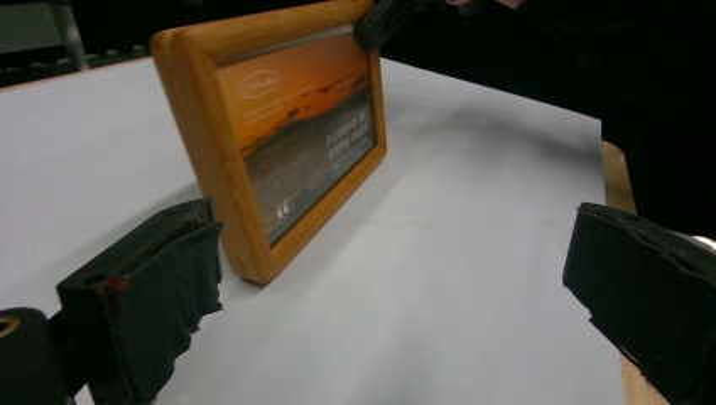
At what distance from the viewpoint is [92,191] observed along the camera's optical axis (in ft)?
0.768

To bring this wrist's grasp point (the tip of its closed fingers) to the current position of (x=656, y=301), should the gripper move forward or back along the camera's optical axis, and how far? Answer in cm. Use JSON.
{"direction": "back", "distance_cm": 4.5}

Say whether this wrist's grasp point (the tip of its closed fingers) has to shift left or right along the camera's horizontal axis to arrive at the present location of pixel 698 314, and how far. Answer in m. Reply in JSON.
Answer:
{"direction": "right", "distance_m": 0.048}

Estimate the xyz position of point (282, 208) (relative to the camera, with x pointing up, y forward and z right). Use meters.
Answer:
(-0.003, 0.201, -0.041)

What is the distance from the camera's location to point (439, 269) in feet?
0.733

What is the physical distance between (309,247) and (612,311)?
0.167 m

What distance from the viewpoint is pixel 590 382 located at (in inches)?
6.97

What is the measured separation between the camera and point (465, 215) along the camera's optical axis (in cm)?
27.1

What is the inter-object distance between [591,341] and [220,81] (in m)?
0.227

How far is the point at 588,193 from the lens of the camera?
1.060 feet

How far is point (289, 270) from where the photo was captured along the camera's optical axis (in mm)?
206

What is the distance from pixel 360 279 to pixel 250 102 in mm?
111

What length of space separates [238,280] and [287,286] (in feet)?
0.086

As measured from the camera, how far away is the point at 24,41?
137.0cm

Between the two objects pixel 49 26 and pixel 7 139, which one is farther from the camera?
pixel 49 26

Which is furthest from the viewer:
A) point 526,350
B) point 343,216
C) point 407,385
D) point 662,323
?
point 343,216

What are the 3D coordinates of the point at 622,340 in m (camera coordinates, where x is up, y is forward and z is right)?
(-0.029, 0.076, 0.055)

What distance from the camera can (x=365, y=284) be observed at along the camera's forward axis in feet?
0.675

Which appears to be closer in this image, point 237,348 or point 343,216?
point 237,348

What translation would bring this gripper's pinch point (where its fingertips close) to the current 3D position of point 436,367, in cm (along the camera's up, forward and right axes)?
(-7.0, 5.9, 2.7)

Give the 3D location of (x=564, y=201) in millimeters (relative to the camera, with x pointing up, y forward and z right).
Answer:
(1, 305, 173)

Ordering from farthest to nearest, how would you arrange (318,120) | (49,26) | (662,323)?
(49,26), (318,120), (662,323)

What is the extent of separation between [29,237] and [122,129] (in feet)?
0.420

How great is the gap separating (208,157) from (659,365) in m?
0.160

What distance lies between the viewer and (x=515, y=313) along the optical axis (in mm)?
204

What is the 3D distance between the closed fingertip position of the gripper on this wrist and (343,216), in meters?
0.138

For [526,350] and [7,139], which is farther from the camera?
[7,139]
